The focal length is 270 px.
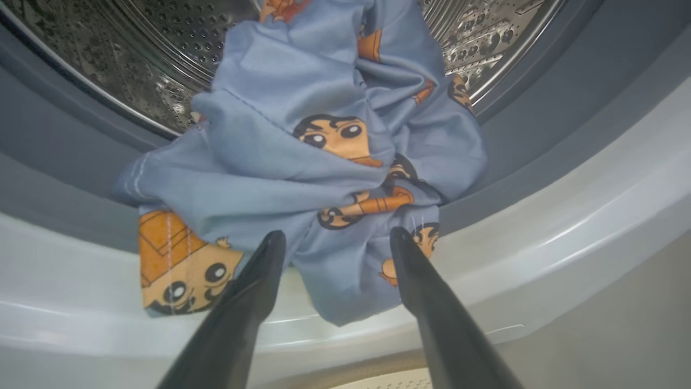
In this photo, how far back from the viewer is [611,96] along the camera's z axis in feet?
0.341

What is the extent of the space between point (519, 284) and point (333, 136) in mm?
158

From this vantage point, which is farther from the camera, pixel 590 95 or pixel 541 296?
pixel 541 296

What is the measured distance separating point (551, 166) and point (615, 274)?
118 millimetres

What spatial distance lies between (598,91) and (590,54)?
0.020 meters

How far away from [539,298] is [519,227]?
89 millimetres

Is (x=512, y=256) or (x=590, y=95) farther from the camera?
(x=512, y=256)

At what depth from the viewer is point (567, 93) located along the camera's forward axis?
11.9 centimetres

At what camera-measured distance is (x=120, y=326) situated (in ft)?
0.396

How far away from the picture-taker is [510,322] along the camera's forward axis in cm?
19.8

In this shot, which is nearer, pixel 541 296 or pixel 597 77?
pixel 597 77

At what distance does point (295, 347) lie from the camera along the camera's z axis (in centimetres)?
16.6

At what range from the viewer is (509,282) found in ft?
0.540

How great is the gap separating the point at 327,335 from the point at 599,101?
19.1 cm

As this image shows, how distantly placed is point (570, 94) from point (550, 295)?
13.9 centimetres

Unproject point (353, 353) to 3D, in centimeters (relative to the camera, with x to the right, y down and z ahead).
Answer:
(0.6, 11.6, 18.1)

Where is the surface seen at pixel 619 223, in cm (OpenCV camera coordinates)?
(15.7, 2.0, 14.1)

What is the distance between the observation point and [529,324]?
211 millimetres

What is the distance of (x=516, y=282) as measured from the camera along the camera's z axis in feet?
0.544

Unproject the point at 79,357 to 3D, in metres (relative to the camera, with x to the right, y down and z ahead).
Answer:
(-0.125, 0.079, 0.112)

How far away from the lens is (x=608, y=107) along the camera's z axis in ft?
0.343
